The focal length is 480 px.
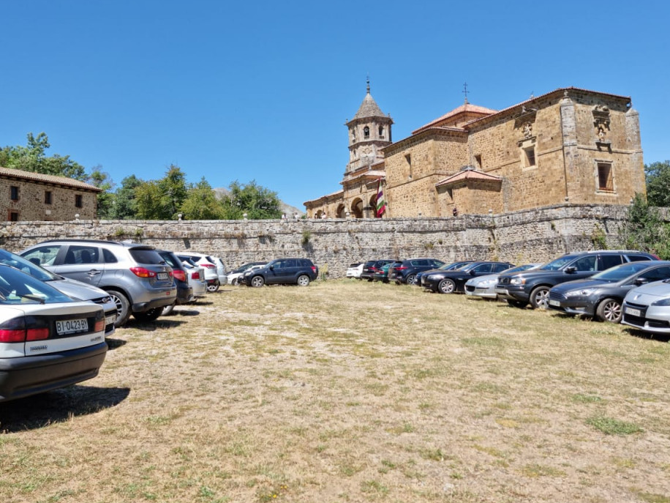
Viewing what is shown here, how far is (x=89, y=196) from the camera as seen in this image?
43281mm

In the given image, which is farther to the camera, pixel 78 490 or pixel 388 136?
pixel 388 136

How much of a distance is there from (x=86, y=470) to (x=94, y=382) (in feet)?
8.71

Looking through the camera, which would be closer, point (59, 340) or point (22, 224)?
point (59, 340)

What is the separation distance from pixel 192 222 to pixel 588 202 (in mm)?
26730

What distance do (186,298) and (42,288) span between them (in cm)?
694

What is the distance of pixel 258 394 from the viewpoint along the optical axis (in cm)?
571

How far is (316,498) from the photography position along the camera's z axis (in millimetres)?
3374

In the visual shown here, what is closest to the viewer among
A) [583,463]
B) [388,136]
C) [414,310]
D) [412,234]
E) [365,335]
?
[583,463]

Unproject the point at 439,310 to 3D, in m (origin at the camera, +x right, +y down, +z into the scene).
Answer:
(3.01, 1.70, 14.38)

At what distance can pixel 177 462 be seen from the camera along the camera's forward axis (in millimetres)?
3768

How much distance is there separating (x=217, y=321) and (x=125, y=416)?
21.9 feet

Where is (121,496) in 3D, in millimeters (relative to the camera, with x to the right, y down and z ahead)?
(-1431, 1634, 3205)

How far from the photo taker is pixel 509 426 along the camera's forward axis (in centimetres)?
499

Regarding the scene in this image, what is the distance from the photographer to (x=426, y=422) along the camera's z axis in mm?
5001

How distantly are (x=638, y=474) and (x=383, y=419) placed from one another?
2.13m

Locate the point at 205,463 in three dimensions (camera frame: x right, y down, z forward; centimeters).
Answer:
(-102, 165, 377)

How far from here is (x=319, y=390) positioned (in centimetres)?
596

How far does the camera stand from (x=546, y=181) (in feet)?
117

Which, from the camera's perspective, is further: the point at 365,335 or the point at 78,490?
the point at 365,335

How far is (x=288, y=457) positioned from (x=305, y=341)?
207 inches

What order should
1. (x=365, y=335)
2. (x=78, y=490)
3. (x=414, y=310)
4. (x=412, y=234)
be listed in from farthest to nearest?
(x=412, y=234), (x=414, y=310), (x=365, y=335), (x=78, y=490)

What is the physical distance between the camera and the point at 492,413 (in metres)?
5.36
